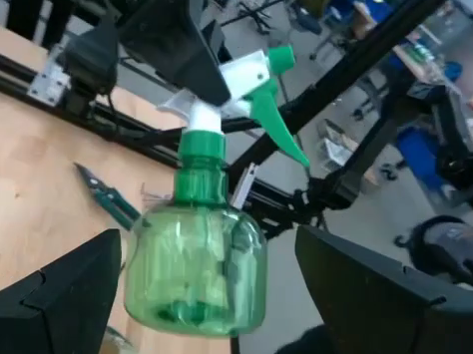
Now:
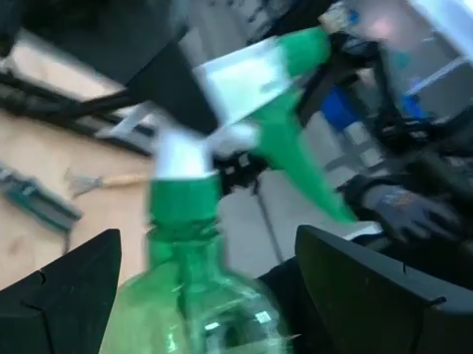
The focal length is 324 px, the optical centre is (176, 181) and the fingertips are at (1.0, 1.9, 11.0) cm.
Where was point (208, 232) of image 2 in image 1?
[216, 168]
